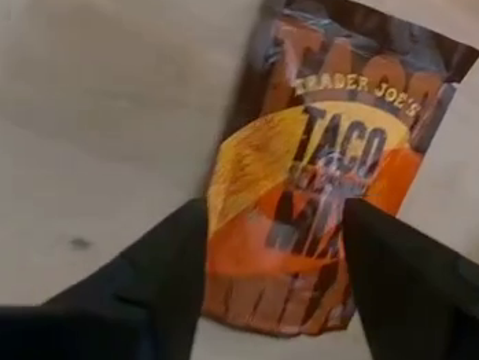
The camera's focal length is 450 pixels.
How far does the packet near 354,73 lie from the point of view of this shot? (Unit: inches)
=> 6.2 inches
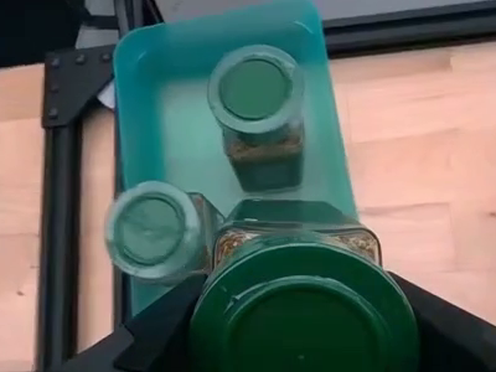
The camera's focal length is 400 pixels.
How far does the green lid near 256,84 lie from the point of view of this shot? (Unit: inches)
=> 7.1 inches
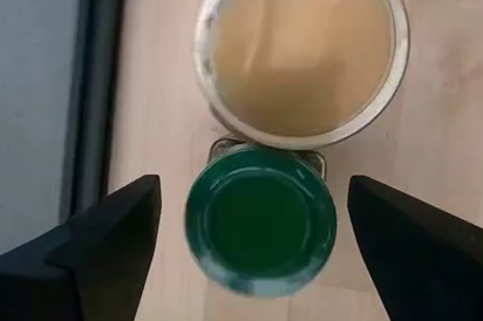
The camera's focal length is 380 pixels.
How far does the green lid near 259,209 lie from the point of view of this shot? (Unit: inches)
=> 4.3 inches
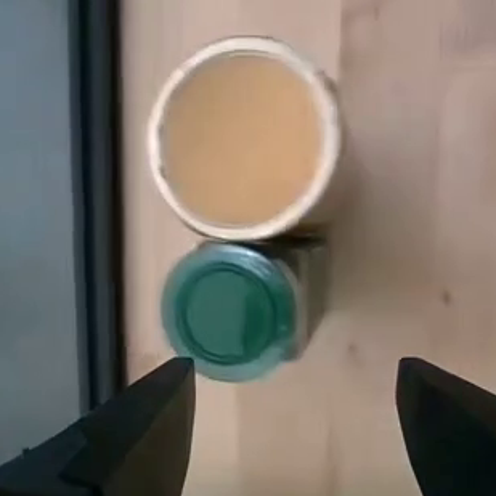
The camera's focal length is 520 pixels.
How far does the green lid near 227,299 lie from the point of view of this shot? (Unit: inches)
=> 6.3 inches
